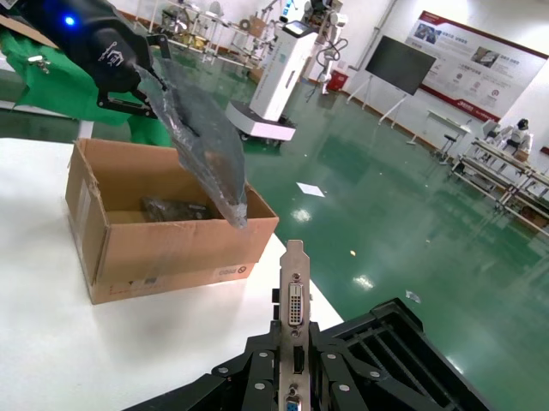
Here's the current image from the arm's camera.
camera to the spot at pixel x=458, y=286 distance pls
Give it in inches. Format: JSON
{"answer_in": 106.7}
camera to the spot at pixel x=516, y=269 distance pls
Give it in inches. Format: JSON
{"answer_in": 140.9}
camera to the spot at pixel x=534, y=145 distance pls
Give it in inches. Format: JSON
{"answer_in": 206.9}
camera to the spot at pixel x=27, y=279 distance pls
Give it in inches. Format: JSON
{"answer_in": 20.1}
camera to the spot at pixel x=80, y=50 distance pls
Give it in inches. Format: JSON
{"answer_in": 13.7}
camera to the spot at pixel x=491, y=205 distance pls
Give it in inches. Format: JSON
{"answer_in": 211.5}
